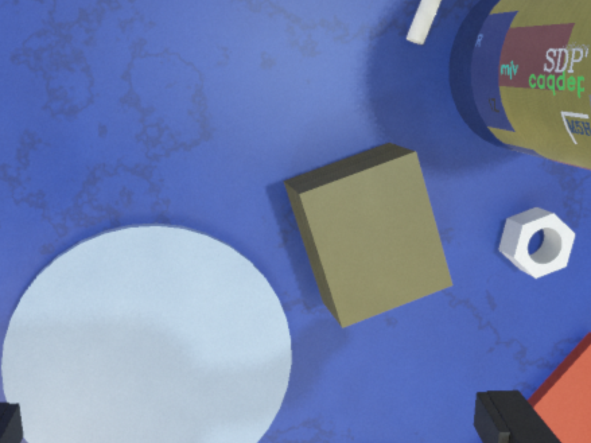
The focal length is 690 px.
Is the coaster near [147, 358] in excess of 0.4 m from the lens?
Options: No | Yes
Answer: No
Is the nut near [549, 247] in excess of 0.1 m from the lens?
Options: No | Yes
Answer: Yes
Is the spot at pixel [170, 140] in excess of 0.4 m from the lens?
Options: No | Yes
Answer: No
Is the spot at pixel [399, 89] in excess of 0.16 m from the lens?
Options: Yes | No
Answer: Yes
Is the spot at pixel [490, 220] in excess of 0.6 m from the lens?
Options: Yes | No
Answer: No
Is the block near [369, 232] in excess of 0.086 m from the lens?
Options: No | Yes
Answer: Yes
